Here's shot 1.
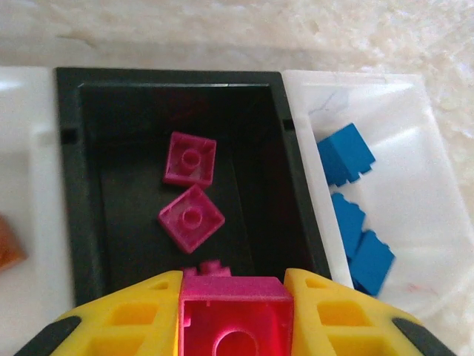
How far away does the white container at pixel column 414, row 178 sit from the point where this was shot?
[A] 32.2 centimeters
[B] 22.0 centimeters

[B]

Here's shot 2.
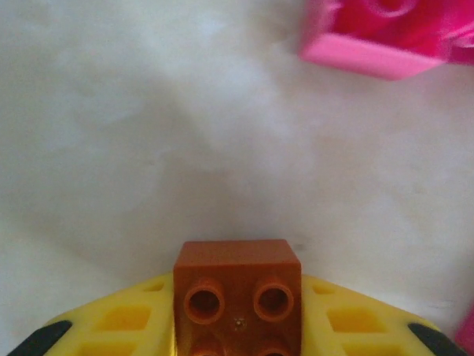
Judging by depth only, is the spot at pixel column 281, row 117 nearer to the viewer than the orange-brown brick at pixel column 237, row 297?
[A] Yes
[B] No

[B]

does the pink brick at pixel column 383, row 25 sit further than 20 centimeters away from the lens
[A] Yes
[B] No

[B]

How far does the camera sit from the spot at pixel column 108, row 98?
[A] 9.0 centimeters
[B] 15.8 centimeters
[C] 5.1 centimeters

[A]

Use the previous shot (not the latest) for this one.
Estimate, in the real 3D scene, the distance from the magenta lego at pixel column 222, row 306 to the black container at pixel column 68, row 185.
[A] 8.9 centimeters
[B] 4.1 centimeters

[A]

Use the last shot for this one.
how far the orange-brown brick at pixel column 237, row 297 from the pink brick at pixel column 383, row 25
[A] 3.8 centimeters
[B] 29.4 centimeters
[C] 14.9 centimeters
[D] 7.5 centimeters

[D]

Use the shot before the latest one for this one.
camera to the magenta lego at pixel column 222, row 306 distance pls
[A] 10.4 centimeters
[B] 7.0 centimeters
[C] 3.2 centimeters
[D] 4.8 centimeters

[B]

